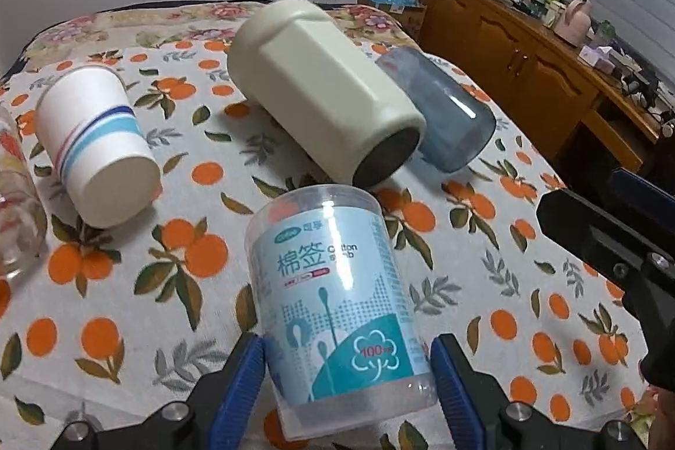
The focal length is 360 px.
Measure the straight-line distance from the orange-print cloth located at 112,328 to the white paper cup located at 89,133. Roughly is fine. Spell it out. Ten centimetres.
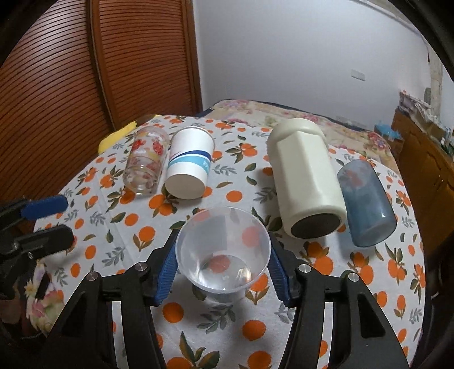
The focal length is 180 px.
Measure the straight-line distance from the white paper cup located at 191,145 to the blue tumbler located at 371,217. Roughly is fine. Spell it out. Twenty-three centimetres.
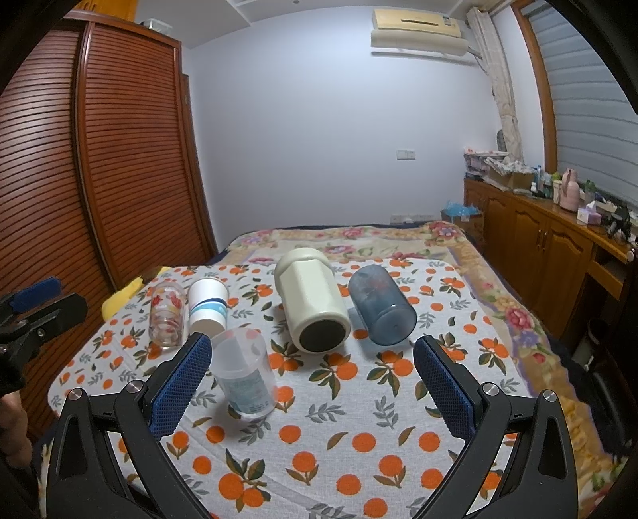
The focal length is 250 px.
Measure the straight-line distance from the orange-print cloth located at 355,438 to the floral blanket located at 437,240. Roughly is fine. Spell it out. One hundred twenty-two centimetres.
